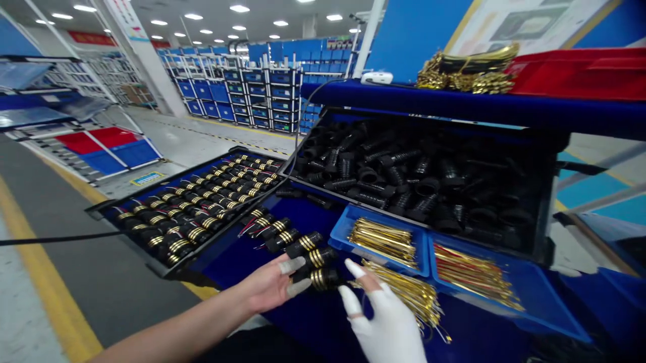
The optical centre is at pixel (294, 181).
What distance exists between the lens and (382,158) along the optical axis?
1.291 feet

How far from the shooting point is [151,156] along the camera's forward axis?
2500mm

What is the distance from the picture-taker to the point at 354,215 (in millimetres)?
473

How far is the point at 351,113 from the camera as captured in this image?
1.816 feet

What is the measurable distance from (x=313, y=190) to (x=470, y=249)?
410 mm

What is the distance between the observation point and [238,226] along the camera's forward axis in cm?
44.7

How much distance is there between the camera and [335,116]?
56.7 centimetres

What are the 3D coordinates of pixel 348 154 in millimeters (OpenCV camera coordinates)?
(150, -99, 441)

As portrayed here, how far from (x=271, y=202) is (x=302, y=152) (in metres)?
0.246

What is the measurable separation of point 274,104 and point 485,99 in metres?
3.199

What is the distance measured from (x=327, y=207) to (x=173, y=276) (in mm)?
439

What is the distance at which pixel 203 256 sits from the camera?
38.8 centimetres

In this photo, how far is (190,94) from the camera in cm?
419.7

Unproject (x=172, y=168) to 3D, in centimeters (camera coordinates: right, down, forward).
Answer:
(-209.8, -27.5, 268.9)

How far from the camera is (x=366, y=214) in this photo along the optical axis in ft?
1.537

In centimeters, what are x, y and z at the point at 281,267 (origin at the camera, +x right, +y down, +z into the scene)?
(-2.6, 21.8, 29.6)

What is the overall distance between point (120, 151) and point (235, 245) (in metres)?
3.002
